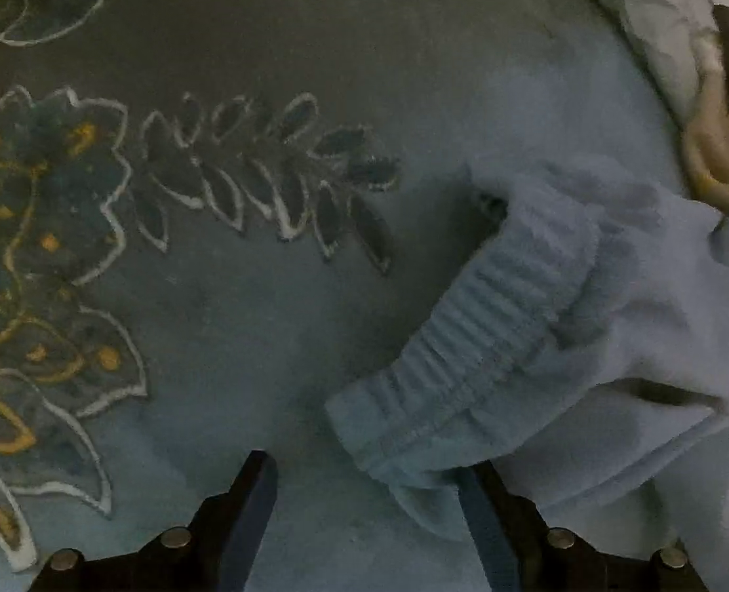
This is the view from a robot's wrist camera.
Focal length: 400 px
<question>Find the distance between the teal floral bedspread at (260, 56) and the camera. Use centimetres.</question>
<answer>13.8 centimetres</answer>
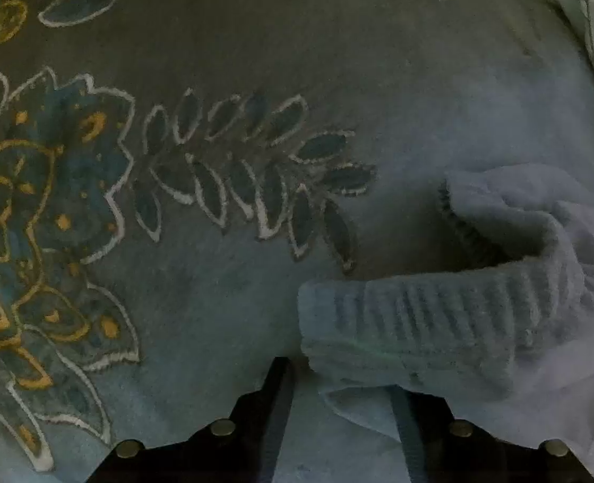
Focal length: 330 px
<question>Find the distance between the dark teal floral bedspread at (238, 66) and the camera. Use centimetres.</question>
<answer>12.3 centimetres</answer>
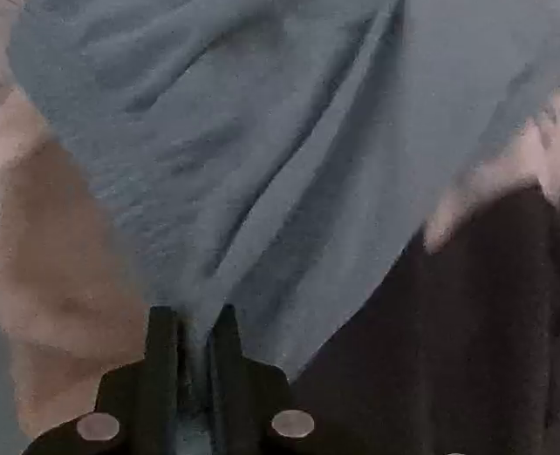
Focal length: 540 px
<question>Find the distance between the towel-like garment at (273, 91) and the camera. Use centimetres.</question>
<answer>14.8 centimetres</answer>
